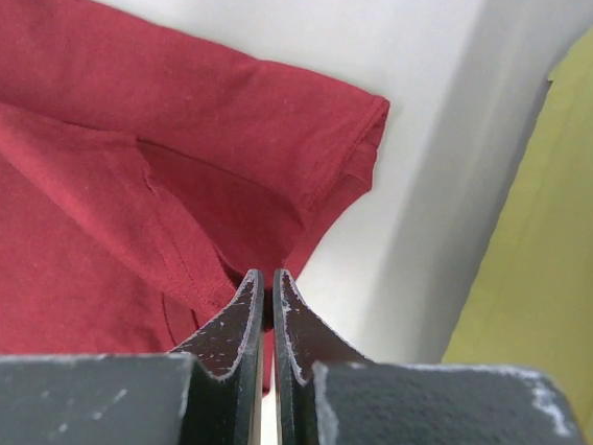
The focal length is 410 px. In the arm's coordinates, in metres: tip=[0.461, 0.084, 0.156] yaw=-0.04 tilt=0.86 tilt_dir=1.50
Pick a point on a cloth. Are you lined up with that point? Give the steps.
Cloth: pixel (138, 163)
Where the gripper would land if it went straight down: (267, 252)
Gap right in the image ≈ -0.084 m
Gap up in the image ≈ 0.059 m
Image right, in the arm's axes = (cos(yaw), sin(yaw)) = (cos(-0.04), sin(-0.04)) = (0.999, -0.040)
Image up, in the arm's axes = (-sin(yaw), cos(yaw)) = (0.040, 0.999)
Move = gap right * image right + gap up * image up = -0.084 * (0.999, -0.040) + 0.059 * (0.040, 0.999) = (-0.082, 0.062) m
New position = tip + move = (0.461, 0.084) + (-0.082, 0.062) = (0.379, 0.146) m
Length of the move = sqrt((-0.082)^2 + 0.062^2) = 0.103 m
Lined up (within 0.02 m)? 0.103 >= 0.02, so no
